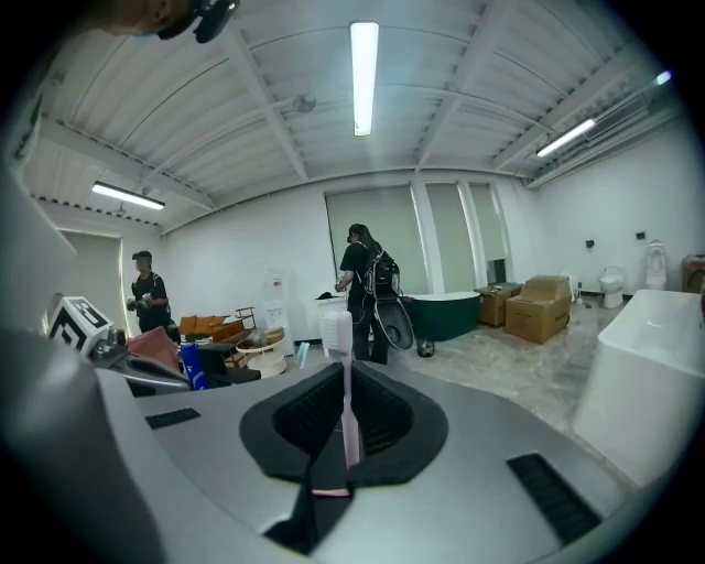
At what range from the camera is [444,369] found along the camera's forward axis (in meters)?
1.393

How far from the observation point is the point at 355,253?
148.6 cm

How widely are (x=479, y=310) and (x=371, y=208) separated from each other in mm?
2425

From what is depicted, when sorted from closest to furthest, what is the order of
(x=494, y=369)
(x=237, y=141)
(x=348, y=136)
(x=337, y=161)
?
(x=494, y=369), (x=237, y=141), (x=348, y=136), (x=337, y=161)

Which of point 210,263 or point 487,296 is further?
point 210,263

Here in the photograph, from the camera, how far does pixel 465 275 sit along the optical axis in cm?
265.2

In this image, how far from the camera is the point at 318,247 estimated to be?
8.761 feet

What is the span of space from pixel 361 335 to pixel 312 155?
8.379 ft

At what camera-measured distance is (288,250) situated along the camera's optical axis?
2664mm

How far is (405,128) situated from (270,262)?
2.899 meters

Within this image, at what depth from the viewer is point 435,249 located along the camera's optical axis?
2.551 metres

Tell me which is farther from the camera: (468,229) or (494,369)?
(468,229)

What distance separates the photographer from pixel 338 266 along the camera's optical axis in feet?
9.027

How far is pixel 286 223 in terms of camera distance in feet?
8.756

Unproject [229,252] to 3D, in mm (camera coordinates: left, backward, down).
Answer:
(2216, -2671, -475)

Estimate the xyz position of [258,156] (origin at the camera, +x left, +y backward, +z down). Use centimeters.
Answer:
(128.8, -186.3, -171.1)

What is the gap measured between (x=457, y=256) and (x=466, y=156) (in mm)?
1881

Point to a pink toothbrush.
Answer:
(345, 386)
